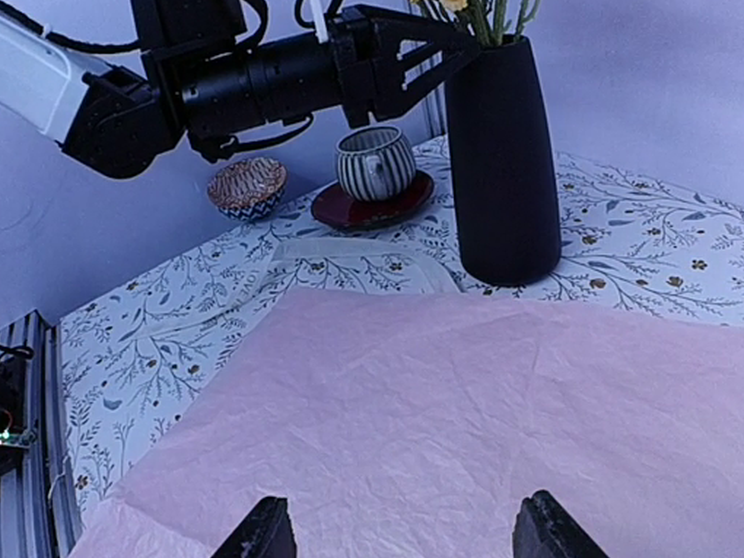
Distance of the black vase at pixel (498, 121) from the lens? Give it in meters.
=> 0.36m
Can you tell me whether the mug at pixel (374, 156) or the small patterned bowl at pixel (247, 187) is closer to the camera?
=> The mug
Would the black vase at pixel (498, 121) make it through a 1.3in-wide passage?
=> No
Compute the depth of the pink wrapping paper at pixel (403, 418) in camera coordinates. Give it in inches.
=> 13in
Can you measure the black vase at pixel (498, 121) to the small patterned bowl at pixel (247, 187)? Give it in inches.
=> 18in
